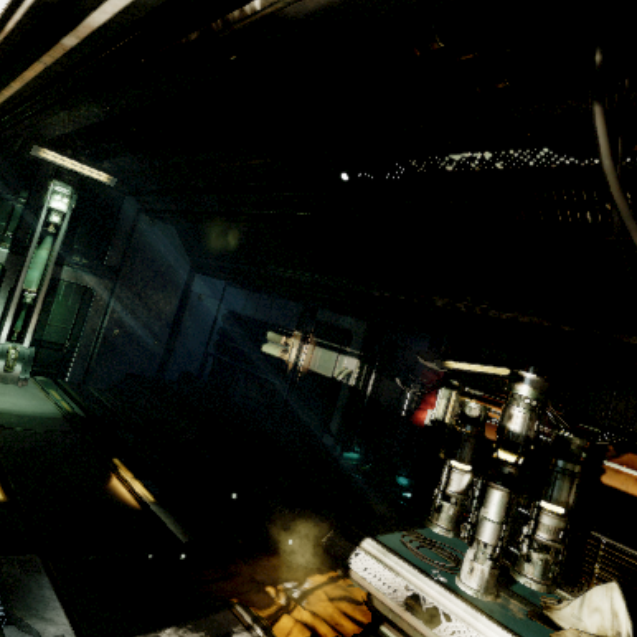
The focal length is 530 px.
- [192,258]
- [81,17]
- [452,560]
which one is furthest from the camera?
[192,258]

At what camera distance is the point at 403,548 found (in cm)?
646

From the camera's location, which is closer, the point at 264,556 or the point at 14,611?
the point at 14,611

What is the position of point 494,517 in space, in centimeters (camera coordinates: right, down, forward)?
(185, 208, 575)

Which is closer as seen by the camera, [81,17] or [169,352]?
[81,17]

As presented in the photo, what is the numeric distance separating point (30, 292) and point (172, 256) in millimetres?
3283

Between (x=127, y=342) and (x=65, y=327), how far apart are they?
1.44 metres

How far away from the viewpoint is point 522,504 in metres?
6.06

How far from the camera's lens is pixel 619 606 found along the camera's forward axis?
550 centimetres

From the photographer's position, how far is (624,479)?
6387 millimetres

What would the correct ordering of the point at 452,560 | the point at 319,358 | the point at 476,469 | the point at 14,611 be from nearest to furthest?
the point at 14,611
the point at 452,560
the point at 476,469
the point at 319,358

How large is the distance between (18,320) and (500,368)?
891 cm

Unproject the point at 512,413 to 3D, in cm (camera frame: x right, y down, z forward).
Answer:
(208, 101, 581)

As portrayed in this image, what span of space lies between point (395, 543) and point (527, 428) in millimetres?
2166

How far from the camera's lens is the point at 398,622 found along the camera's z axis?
552 cm

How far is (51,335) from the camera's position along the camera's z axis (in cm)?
1113

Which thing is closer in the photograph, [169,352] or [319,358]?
[319,358]

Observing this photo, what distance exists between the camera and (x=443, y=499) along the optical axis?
6.25 meters

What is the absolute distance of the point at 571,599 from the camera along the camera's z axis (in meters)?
5.98

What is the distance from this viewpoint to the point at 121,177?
35.3ft

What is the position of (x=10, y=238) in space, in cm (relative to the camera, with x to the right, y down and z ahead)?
(-613, -161, 1027)

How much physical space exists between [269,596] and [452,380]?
4.32m

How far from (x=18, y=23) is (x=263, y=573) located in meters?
5.30
